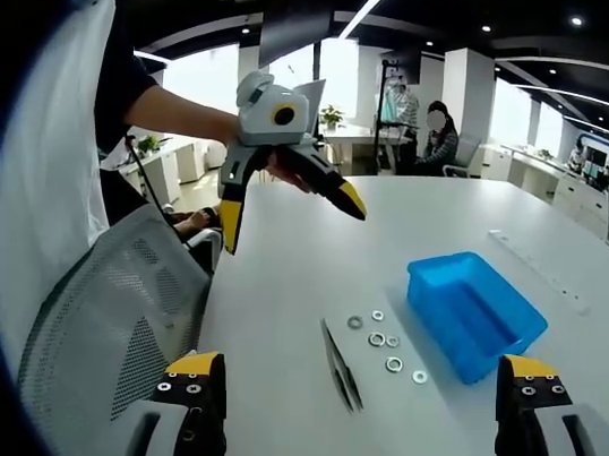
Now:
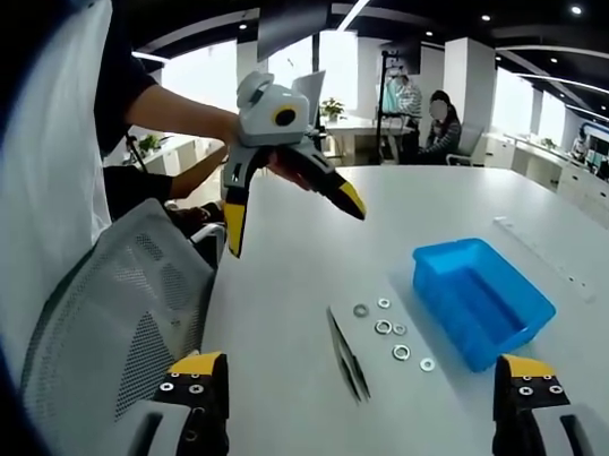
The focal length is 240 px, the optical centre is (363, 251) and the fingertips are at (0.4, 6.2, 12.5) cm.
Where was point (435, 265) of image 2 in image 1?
[429, 278]
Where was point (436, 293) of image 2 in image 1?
[430, 306]
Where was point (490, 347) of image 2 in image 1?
[483, 360]
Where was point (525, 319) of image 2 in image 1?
[518, 332]
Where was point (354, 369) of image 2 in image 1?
[347, 380]
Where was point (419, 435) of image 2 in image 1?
[411, 444]
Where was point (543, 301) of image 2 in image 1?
[536, 315]
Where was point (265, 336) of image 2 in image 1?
[260, 345]
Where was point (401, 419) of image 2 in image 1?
[393, 429]
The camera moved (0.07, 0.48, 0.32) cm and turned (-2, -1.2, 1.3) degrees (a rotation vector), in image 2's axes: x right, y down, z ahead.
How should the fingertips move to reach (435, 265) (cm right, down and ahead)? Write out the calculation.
In image 1: (429, 278)
Lens distortion: small
Without the rotation = (429, 278) rotated by (2, 1.2, -1.3) degrees = (435, 268)
Disparity in y = 268 - 265 = 3 px, too small to triangulate
Depth by eye ≈ 31.7 cm
Right of the camera ≈ 9.8 cm
Down from the camera ≈ 1.9 cm
Offset = (right, down, depth) - fingertips = (9.8, 1.9, 31.7) - (0.4, 6.2, 12.5) = (9.4, -4.3, 19.2) cm
Between the fingers? no
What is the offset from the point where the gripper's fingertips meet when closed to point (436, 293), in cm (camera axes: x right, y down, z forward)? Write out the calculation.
In image 1: (430, 306)
Lens distortion: small
Without the rotation = (430, 306) rotated by (2, 1.2, -1.3) degrees = (436, 296)
Disparity in y = 296 - 293 = 3 px, too small to triangulate
Depth by eye ≈ 26.4 cm
Right of the camera ≈ 8.4 cm
Down from the camera ≈ 4.9 cm
Offset = (right, down, depth) - fingertips = (8.4, 4.9, 26.4) - (0.4, 6.2, 12.5) = (8.0, -1.3, 13.9) cm
Between the fingers? no
